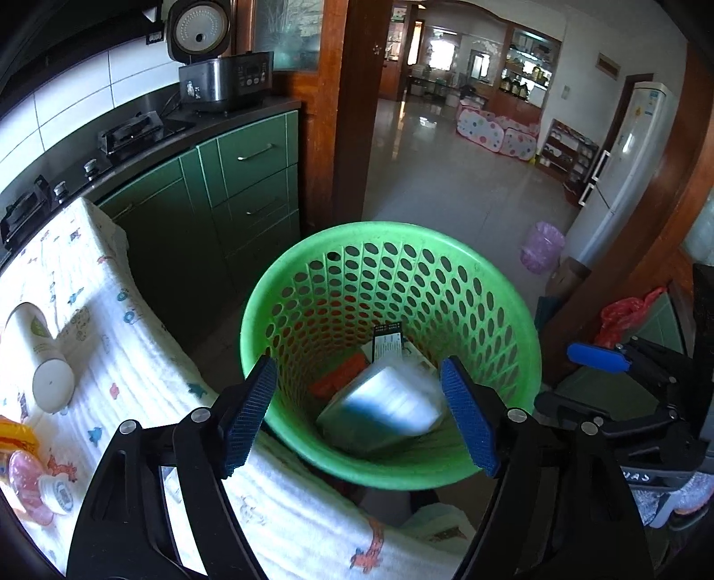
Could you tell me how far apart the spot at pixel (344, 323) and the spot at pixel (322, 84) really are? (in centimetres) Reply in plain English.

distance from the spot at pixel (344, 323) to the spot at pixel (322, 84) is roughly 78.9 cm

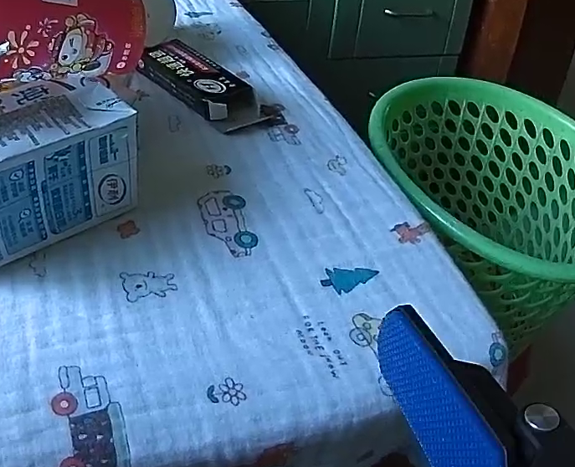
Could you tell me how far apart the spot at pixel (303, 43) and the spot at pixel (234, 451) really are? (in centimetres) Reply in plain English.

distance from the spot at pixel (303, 43) to the spot at pixel (234, 451) is roughly 94.4 cm

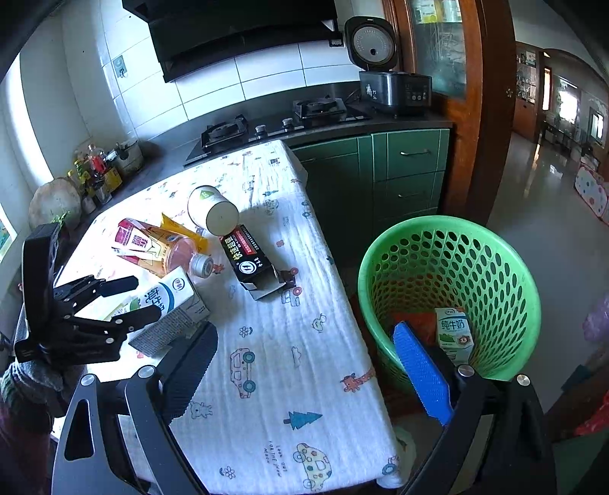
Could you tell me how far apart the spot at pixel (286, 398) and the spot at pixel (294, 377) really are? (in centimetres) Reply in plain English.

distance from the spot at pixel (286, 398) to the spot at pixel (294, 377) is roughly 2.2 cm

